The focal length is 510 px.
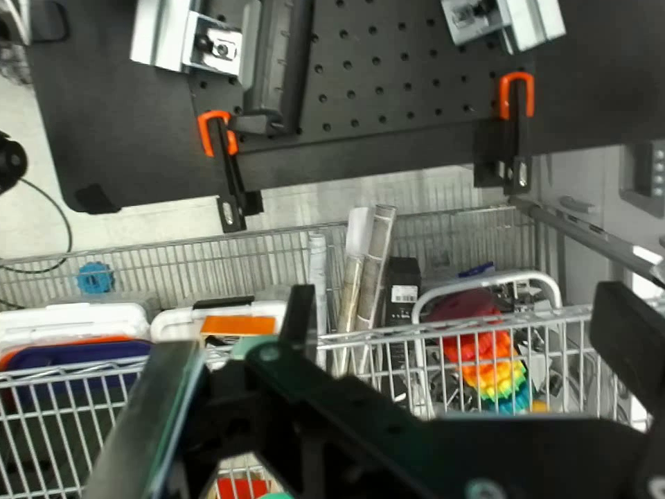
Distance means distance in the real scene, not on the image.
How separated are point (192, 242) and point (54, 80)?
753mm

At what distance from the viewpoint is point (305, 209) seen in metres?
1.204

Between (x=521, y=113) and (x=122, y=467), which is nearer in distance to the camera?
(x=122, y=467)

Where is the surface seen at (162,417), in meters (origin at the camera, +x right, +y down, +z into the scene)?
(-0.032, 0.031, 0.097)

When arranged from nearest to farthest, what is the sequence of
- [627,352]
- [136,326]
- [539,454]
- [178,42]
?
[539,454] < [627,352] < [178,42] < [136,326]

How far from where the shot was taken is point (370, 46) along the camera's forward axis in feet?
1.422

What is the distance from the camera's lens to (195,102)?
462 mm

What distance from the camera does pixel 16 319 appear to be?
1052 millimetres

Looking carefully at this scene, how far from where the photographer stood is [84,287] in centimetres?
126.8

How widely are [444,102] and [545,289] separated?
2.249 feet

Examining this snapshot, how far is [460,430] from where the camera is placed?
90 millimetres

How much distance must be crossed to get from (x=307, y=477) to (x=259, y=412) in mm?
19

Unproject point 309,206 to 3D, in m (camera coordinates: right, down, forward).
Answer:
(-0.051, -0.102, 1.202)

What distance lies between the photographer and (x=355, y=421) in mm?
87

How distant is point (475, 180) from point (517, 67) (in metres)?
0.110

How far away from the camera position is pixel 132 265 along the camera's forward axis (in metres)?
1.240

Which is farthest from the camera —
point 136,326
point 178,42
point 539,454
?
point 136,326

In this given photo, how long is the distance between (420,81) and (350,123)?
0.071 m

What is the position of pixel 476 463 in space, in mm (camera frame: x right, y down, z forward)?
(21, 32, 74)

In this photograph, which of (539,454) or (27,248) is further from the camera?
(27,248)

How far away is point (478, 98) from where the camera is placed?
1.433ft

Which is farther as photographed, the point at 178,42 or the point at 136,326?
the point at 136,326

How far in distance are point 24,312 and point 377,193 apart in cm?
77.7
